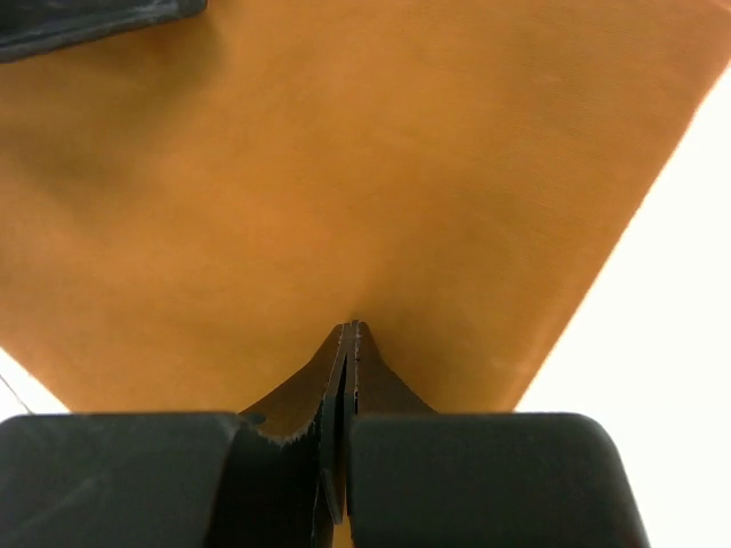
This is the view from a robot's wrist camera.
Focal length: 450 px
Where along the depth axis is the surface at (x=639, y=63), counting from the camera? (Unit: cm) 13.2 centimeters
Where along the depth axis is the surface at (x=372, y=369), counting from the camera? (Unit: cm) 10.4 centimeters
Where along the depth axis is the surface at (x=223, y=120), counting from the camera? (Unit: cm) 17.1 centimeters
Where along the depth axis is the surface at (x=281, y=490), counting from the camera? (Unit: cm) 5.0 centimeters
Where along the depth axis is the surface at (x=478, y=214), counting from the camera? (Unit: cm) 14.2 centimeters
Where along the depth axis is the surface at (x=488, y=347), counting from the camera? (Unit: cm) 14.2 centimeters
